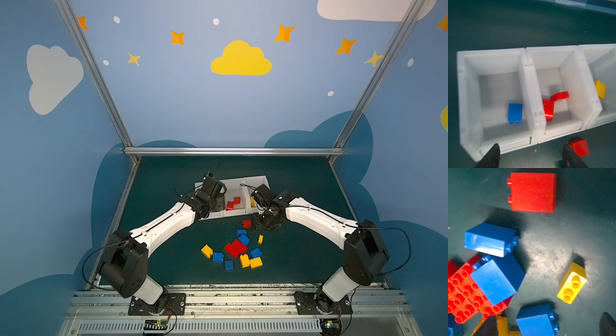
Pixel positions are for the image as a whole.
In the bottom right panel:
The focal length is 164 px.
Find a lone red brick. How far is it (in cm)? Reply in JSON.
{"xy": [532, 192], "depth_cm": 14.3}
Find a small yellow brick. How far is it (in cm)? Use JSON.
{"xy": [572, 283], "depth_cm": 15.3}
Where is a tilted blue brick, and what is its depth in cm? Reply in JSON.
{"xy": [496, 281], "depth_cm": 15.5}
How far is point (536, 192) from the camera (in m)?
0.143
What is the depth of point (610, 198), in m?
0.149
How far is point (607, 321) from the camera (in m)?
0.085
